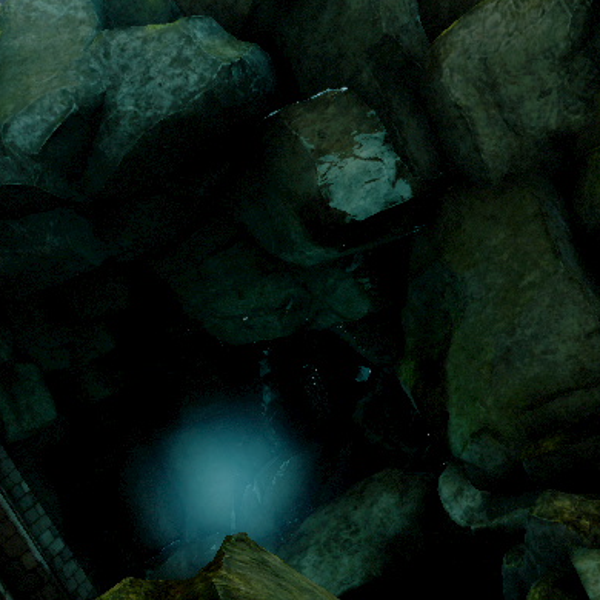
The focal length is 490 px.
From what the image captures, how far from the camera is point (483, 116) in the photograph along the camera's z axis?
950 cm

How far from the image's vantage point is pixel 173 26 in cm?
957

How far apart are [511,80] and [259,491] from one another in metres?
19.5

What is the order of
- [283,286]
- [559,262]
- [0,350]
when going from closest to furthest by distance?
[559,262], [0,350], [283,286]

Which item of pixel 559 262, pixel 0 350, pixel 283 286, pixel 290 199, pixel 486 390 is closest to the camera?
pixel 559 262

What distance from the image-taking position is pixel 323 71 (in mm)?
10091

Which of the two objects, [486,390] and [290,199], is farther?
[290,199]

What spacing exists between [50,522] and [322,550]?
7334 mm

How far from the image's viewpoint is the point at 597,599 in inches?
244

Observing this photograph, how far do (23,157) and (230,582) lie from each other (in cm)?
910

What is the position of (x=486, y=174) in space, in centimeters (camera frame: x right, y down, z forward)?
(352, -230, 962)

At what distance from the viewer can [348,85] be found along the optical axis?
10.0 metres

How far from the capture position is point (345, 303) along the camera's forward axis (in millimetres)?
13378

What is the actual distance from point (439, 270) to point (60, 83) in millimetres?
8166

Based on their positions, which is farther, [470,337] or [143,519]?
[143,519]

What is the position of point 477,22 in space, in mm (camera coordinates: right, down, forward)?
(3141, -4853, 9309)

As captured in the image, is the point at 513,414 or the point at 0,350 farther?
the point at 0,350

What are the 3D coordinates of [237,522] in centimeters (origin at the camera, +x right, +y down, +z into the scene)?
(-306, 1096, 2312)

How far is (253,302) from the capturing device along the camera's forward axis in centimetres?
1463

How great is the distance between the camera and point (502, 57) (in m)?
9.26

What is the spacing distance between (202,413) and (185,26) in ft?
53.8

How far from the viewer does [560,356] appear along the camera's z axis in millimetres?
8906

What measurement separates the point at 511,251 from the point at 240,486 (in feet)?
63.5
